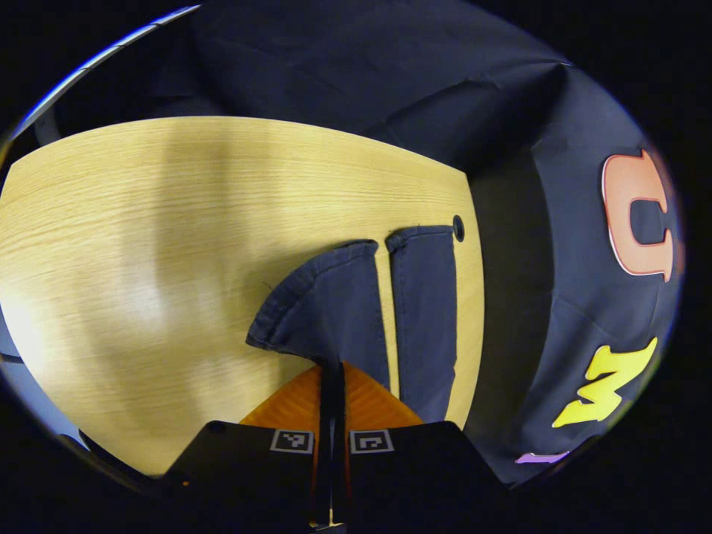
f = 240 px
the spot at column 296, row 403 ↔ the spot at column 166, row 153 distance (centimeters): 22
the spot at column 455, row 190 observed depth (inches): 18
